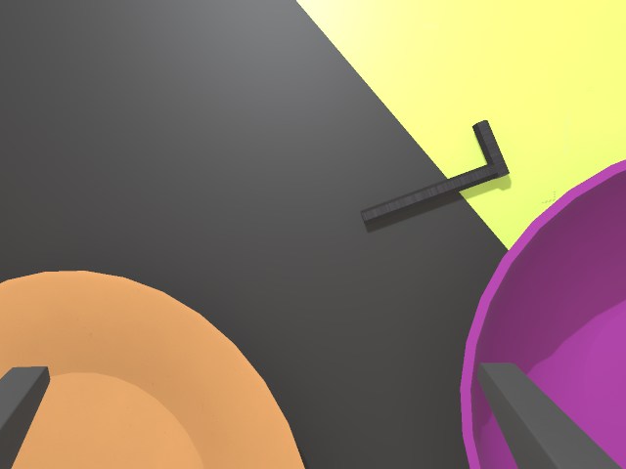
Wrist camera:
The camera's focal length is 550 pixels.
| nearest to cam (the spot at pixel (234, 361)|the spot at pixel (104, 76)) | The spot at pixel (234, 361) |
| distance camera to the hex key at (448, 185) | 219 millimeters |
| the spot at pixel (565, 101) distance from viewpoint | 223 millimeters |
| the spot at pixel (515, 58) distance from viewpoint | 227 millimeters |
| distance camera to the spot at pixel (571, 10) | 226 millimeters |
